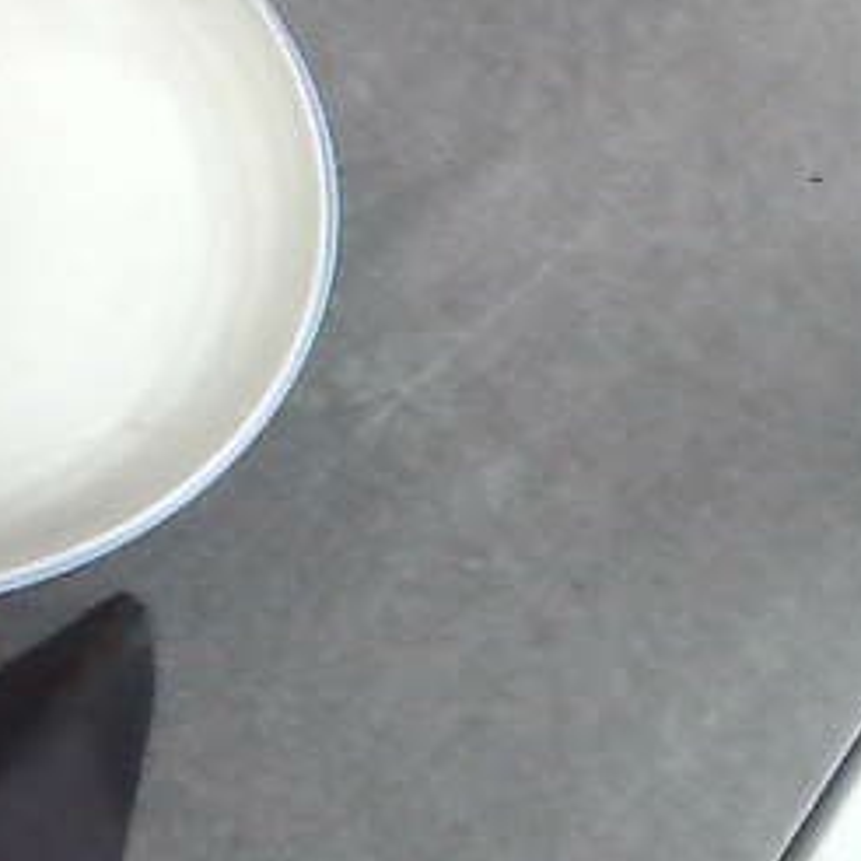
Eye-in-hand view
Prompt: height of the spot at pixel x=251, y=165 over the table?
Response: 0.020 metres

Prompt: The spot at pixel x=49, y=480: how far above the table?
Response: 0.017 metres

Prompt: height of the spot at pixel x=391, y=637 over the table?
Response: 0.000 metres

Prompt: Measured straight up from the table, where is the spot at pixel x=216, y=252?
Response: 0.017 metres

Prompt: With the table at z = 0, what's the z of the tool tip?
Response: 0.237 metres

